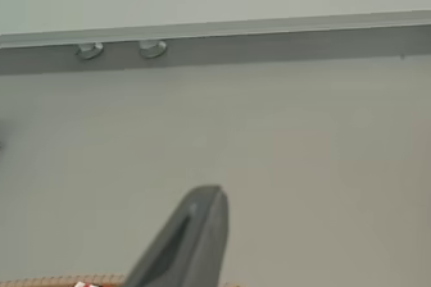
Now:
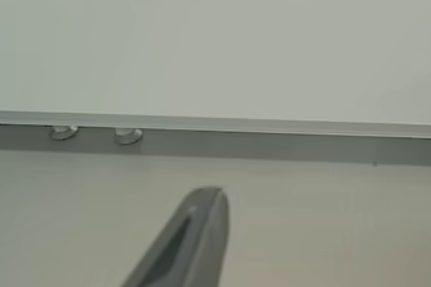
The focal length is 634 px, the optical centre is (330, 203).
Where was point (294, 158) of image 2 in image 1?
[319, 57]
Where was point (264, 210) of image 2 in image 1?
[293, 111]
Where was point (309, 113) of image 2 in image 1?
[330, 6]
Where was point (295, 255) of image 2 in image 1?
[326, 153]
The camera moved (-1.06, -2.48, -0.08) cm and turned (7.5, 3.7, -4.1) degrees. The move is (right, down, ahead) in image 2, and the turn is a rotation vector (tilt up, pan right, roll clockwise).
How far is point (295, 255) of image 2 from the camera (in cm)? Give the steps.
In image 1: (326, 153)
Lens distortion: small
Corrected for the turn = (326, 153) rotated by (-7.5, -3.7, 4.1) degrees = (286, 234)
Shift in y = 234 - 255 = -21 px
Pixels from centre = 234 - 203 = 31 px
Depth = (focal length · move down - pixels from centre · move ahead) / shift = (634 · (-2.48) - 31 · (-0.08)) / (-21) = (-1572.32 - (-2.48)) / (-21) = -1569.84 / (-21) = 74.8 cm
